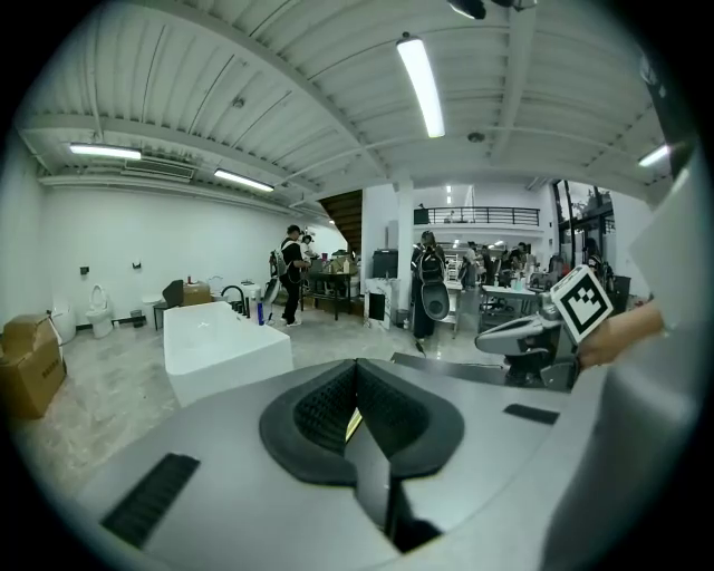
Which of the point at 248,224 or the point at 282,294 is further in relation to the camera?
the point at 282,294

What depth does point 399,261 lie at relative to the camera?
110.41 inches

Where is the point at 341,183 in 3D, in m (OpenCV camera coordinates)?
(-0.271, -2.011, 3.159)

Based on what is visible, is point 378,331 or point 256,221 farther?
point 256,221

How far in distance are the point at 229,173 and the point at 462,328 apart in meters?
4.59

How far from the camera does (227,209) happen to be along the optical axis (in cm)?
310.2

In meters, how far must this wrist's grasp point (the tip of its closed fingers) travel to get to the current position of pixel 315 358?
1.89

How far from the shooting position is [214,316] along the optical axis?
1.29 meters

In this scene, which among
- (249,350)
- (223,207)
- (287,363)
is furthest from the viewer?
(223,207)

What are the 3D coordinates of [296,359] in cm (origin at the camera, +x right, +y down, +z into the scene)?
(-64.7, 86.3, 169.5)

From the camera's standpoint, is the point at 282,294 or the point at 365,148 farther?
the point at 282,294

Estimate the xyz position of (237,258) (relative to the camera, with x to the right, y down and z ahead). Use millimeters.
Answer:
(-2786, -548, 3482)

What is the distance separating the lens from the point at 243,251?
3.60 meters

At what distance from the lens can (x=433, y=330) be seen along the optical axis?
7.147ft

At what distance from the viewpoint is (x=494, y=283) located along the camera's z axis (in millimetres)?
2133

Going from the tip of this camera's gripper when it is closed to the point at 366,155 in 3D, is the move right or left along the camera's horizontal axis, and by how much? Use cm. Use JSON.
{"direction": "right", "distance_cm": 16.0}

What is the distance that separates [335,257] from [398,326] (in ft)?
8.38

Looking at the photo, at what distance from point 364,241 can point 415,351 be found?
2314 mm

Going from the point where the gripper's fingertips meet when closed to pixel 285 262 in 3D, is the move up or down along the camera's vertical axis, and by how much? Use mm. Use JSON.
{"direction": "up", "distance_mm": 334}

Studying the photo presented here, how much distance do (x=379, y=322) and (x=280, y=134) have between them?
10.334 feet

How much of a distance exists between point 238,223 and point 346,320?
3.34m

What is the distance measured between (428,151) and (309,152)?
1894mm

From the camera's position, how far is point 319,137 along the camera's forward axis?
193.3cm

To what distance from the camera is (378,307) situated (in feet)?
8.53

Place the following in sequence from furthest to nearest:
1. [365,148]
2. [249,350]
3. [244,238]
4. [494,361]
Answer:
[244,238]
[365,148]
[494,361]
[249,350]

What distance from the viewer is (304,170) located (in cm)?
249.2

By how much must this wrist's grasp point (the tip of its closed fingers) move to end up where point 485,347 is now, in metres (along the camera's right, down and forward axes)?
(0.166, 0.035, 0.073)
